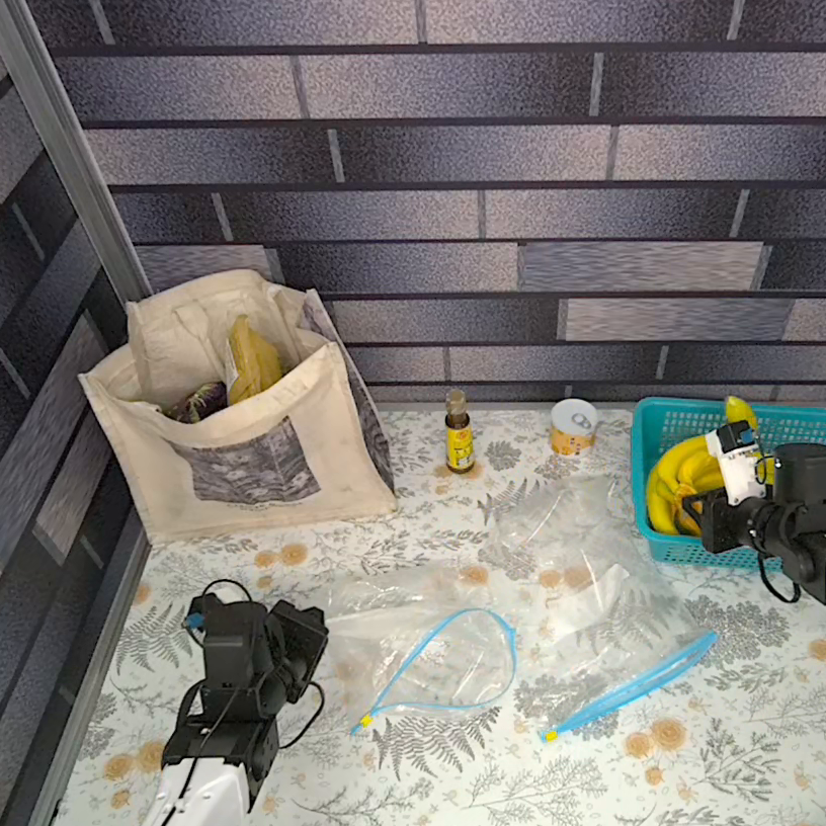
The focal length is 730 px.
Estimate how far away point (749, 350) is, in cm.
120.1
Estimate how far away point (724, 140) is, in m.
0.935
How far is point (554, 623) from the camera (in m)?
0.977
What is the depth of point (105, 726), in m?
0.894
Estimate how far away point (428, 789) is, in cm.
84.7
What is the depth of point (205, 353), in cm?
102.9
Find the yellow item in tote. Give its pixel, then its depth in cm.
(259, 361), 96.9 cm
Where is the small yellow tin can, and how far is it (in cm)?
(572, 420), 113.7 cm
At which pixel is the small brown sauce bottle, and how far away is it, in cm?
(460, 424), 107.7 cm
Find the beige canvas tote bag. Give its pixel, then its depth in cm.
(235, 404), 85.5 cm
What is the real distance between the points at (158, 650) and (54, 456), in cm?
27.8
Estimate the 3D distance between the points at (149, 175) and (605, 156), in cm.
59.3
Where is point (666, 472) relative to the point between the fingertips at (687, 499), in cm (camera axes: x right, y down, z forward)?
-2.0, -3.5, 3.3
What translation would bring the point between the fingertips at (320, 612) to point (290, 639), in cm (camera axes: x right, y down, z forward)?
-0.6, 0.8, -10.4
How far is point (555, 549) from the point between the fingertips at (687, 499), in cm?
20.6
